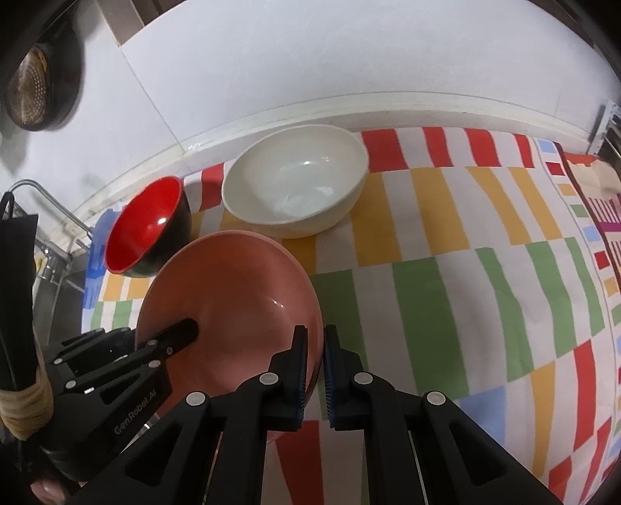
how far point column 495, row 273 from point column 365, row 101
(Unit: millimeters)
232 mm
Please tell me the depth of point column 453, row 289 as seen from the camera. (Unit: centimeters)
16.3 cm
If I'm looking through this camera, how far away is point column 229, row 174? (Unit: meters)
0.204 m
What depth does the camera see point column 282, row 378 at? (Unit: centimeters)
8.2 cm
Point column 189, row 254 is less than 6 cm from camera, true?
no
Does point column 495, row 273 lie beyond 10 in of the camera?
no
